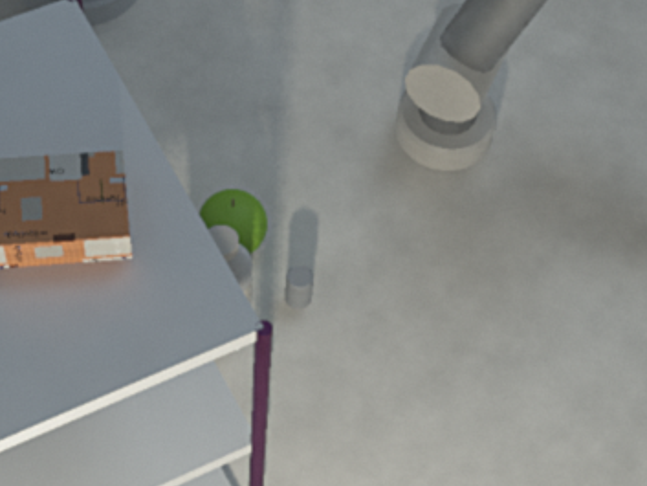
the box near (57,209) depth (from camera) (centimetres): 105.2
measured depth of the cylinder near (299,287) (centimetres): 144.6
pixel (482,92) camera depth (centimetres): 147.4
